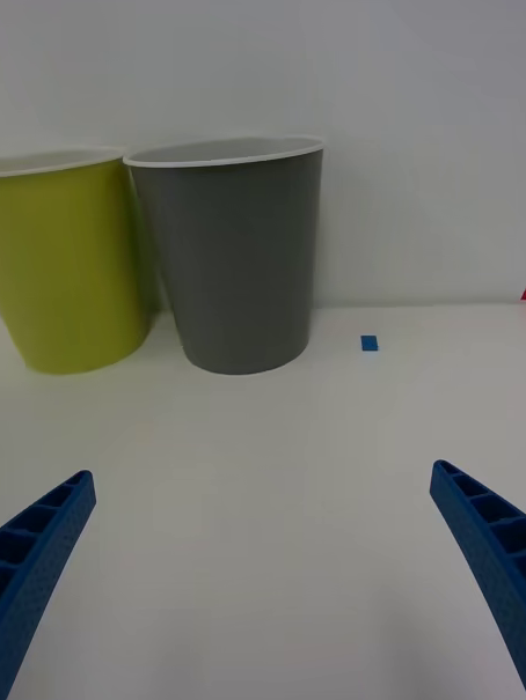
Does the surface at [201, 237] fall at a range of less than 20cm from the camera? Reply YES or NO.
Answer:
NO
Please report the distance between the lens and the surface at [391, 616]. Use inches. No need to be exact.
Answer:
11in
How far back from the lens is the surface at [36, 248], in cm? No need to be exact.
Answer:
45cm
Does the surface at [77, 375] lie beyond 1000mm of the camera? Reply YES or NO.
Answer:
NO
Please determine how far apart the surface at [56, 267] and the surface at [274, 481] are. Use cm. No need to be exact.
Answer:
31cm
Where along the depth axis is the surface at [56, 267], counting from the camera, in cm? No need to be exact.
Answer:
46cm
